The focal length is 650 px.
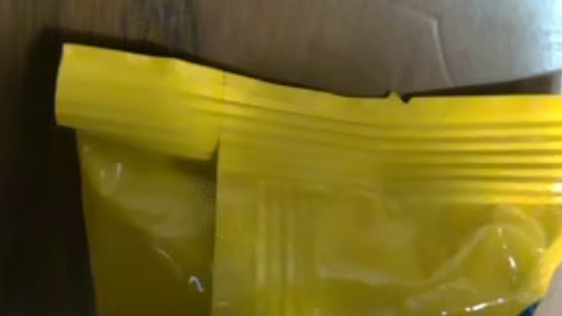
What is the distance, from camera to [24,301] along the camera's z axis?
0.095 metres

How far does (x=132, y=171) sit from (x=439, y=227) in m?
0.036

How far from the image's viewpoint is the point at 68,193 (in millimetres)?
87

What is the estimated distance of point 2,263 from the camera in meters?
0.092

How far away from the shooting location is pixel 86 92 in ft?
0.244

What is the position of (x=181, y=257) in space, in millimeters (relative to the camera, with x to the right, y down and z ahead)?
(-11, 11, 73)

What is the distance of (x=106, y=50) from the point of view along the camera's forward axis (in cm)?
7.5

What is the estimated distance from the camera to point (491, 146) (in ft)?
0.252

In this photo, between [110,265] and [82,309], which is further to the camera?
[82,309]

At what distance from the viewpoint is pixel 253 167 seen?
0.244ft

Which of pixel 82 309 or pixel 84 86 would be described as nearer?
pixel 84 86

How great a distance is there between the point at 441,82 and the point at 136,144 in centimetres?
3.8

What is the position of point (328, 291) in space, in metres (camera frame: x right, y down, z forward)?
(0.005, 0.015, 0.072)

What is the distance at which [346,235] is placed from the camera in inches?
2.90

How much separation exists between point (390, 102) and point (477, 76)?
0.038ft

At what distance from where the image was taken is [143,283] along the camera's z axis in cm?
7.5

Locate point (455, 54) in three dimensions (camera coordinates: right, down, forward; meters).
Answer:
(0.021, -0.012, 0.079)

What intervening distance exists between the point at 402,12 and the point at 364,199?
0.074 ft

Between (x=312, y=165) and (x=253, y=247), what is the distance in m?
0.012
